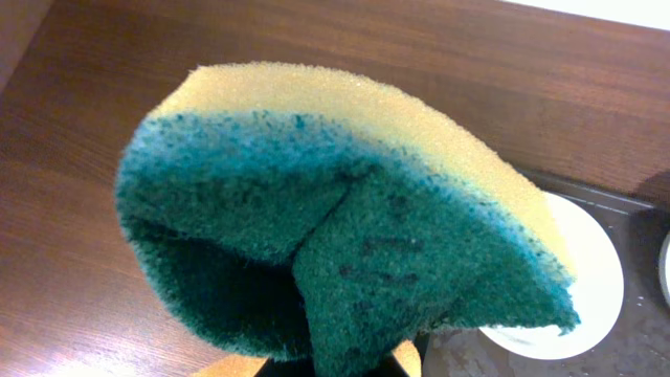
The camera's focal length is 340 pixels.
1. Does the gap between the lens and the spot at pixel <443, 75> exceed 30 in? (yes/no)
no
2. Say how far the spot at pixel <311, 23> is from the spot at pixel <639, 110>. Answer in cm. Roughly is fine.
48 cm
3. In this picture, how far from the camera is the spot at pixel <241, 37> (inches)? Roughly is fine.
20 in
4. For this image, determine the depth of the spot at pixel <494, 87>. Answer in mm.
475 mm
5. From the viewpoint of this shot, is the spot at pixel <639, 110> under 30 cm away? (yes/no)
no
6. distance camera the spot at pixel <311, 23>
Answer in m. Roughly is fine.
0.52 m
